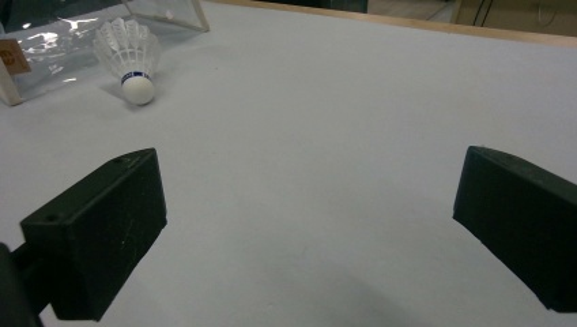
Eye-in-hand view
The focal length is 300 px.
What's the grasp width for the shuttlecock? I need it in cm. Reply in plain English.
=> The estimated width of the shuttlecock is 5.6 centimeters.
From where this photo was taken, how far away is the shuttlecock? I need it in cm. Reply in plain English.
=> Relative to the camera, the shuttlecock sits at a depth of 27.5 centimeters.
